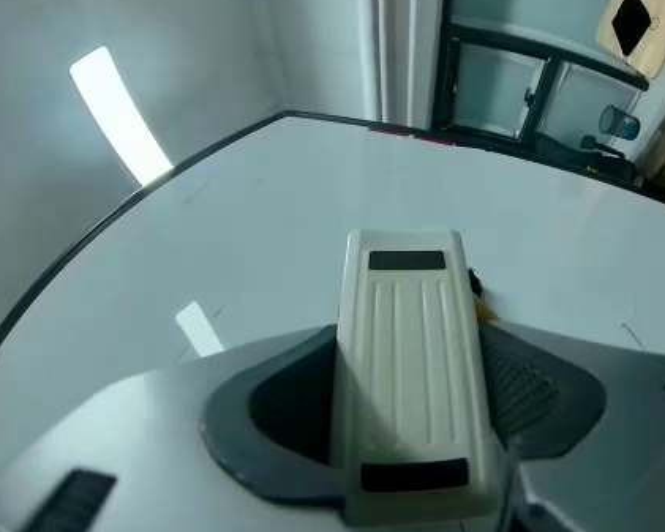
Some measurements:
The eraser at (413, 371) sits 7.2cm from the camera.
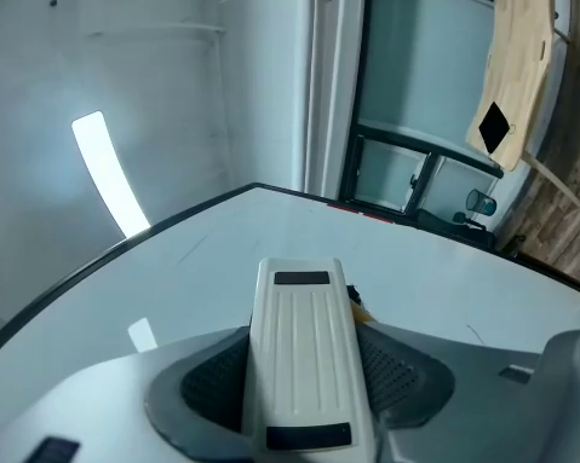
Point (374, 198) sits 217.5cm from the camera.
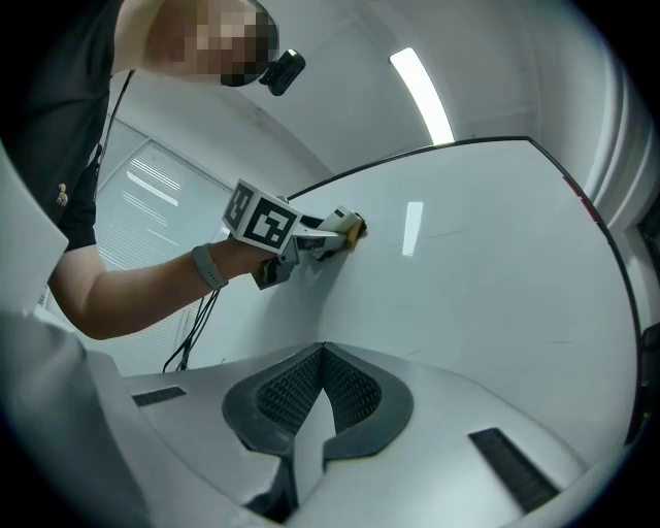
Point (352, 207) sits 32.7cm from the camera.
